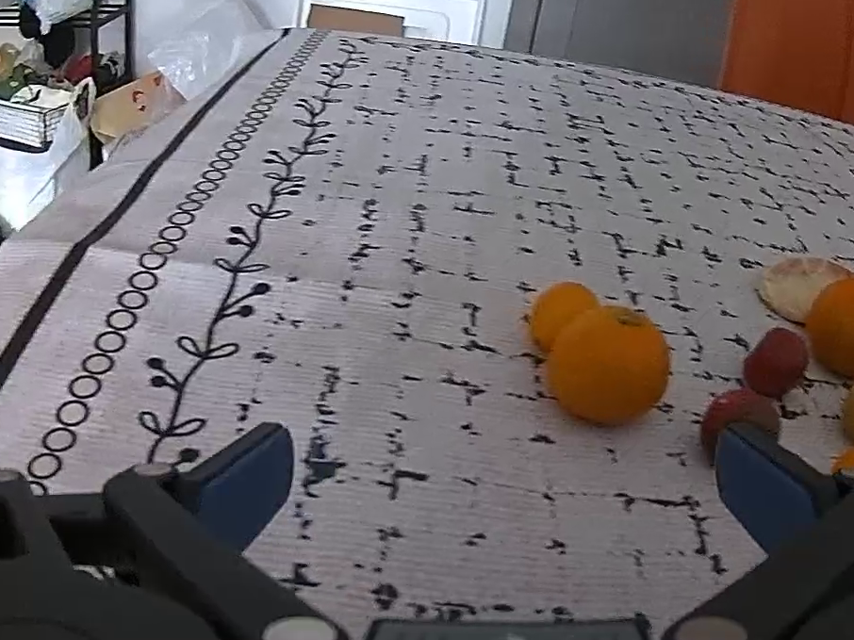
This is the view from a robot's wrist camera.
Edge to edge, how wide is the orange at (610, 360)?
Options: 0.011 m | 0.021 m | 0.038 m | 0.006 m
0.038 m
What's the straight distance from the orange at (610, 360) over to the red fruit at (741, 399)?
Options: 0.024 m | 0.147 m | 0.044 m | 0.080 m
0.044 m
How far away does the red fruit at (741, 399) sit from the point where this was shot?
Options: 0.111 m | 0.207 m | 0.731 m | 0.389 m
0.207 m
